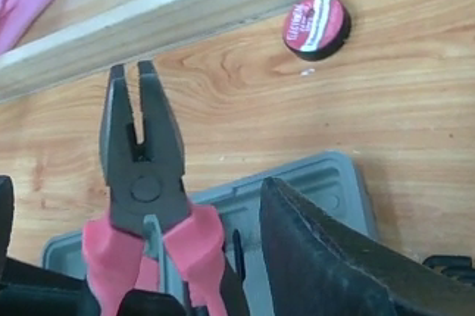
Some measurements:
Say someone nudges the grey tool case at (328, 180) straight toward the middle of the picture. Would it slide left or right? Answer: Left.
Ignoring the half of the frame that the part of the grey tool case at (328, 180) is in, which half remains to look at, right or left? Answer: Left.
